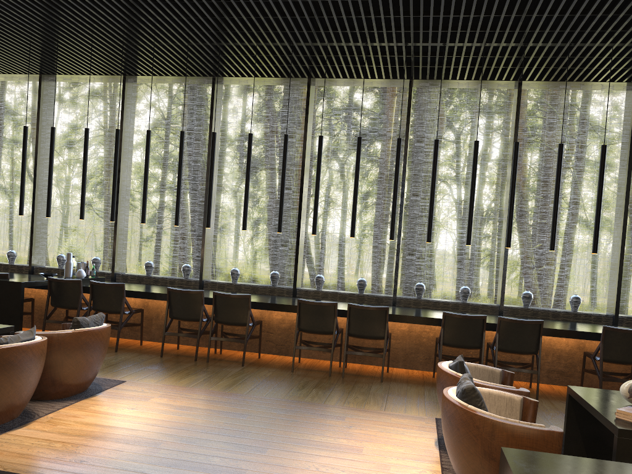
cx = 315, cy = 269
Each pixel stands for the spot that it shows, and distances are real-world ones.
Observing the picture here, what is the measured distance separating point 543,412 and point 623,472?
3.01 m

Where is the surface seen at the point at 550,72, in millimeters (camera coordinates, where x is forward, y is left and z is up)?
(7489, -3219, 2698)

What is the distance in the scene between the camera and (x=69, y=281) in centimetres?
667

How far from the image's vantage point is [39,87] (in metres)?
8.95

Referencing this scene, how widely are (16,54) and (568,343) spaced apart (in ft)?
28.1

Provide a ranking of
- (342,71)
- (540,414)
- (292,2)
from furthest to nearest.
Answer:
1. (342,71)
2. (292,2)
3. (540,414)

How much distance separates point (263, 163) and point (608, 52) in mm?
4748

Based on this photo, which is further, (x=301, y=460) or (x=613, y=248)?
(x=613, y=248)

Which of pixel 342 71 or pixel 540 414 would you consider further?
pixel 342 71

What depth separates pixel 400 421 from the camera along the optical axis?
15.0ft

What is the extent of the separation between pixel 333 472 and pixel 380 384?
252 centimetres

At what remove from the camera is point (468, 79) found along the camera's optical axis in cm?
769

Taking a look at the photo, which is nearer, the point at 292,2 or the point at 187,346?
the point at 292,2

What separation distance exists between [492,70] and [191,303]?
5201mm

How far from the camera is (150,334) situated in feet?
24.2

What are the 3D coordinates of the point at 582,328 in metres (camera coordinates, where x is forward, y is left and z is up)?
(6.35, -3.09, -0.69)

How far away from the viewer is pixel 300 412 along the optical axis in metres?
4.64

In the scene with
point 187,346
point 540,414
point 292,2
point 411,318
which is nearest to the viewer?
point 540,414

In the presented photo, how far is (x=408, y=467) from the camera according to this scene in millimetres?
3596

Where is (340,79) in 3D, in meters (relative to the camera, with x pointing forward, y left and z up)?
(8.05, -0.37, 2.80)

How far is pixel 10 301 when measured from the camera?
21.4 feet

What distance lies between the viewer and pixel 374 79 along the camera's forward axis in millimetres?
7969

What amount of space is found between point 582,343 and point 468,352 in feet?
4.26
